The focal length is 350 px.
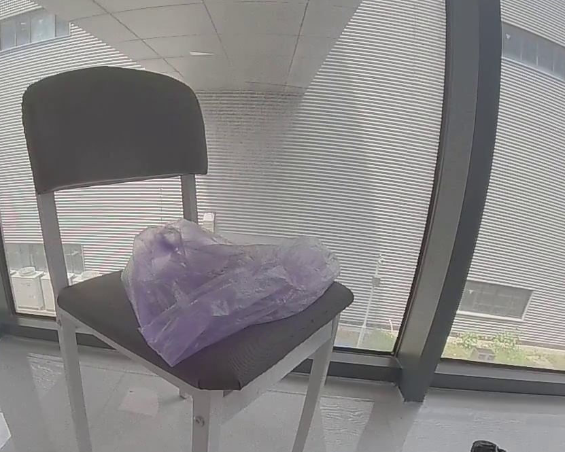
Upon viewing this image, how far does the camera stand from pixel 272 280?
0.444 m

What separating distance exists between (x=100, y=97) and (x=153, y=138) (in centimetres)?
13.0

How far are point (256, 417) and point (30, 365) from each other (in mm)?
723

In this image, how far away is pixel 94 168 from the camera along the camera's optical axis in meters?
0.539

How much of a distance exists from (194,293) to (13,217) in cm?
104.1

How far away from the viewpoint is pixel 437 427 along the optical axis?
0.852 metres

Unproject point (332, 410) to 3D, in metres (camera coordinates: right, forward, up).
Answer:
(0.156, 0.876, -0.478)

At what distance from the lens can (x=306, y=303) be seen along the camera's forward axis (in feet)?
1.564

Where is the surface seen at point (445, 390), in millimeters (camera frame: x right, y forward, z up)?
(535, 1017, -473)

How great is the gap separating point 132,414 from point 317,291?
601 millimetres

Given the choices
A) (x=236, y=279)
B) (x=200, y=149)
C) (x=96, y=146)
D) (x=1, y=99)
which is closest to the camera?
(x=236, y=279)

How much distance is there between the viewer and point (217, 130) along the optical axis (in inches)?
39.91

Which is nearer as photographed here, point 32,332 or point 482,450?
point 482,450

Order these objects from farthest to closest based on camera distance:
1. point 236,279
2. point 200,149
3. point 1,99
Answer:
1. point 1,99
2. point 200,149
3. point 236,279

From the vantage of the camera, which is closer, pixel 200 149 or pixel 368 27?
pixel 200 149

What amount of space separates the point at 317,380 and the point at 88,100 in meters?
0.646

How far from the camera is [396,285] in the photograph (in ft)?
3.641

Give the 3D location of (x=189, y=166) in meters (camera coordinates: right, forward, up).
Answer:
(-0.188, 0.735, 0.130)

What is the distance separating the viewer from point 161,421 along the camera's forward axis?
0.732 metres

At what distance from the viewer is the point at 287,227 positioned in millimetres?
1076

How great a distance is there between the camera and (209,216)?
1.069 metres

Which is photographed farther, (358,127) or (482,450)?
(358,127)

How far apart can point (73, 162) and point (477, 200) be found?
0.896m
